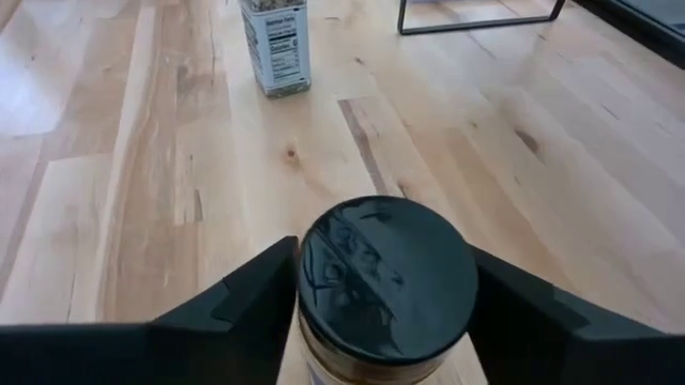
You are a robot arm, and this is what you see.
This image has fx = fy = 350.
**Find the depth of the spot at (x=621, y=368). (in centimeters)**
4.9

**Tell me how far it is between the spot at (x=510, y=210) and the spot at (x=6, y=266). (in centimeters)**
31.0

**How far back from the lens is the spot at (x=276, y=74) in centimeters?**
28.5

